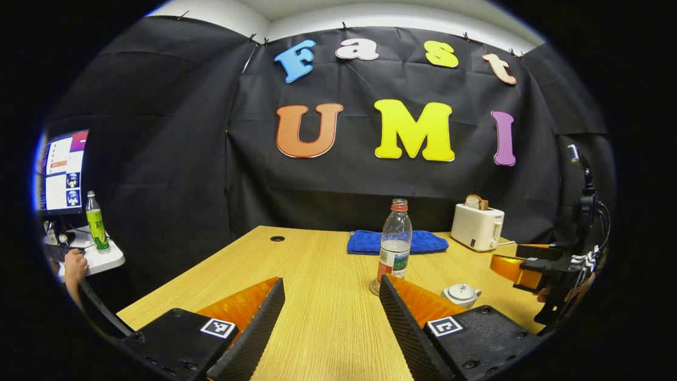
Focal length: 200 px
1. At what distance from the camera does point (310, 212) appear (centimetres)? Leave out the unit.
77.1
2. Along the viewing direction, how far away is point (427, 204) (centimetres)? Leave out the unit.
72.4
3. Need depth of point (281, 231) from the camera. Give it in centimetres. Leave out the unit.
71.2
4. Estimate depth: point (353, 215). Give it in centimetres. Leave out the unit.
75.6
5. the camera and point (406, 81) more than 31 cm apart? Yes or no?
yes
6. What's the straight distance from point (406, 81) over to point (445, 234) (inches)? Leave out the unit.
30.9
